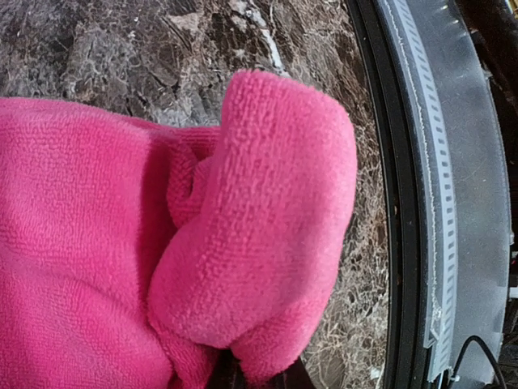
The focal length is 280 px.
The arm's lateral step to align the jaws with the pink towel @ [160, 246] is 0.030 m left.
